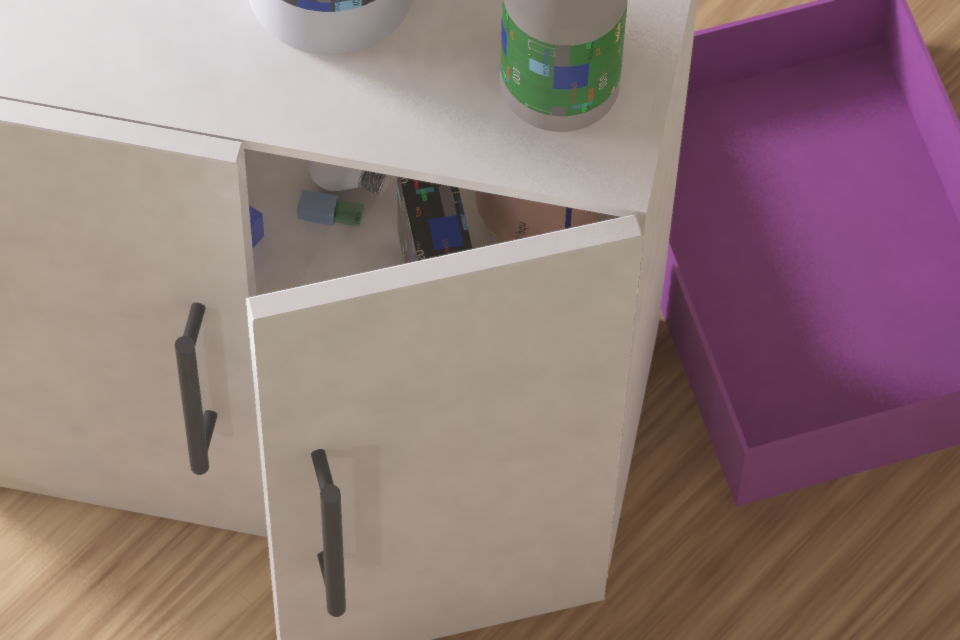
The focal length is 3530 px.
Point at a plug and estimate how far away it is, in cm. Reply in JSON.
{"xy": [328, 209], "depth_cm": 201.7}
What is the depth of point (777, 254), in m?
2.280
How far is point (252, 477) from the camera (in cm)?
210.8
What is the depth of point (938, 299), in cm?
226.6
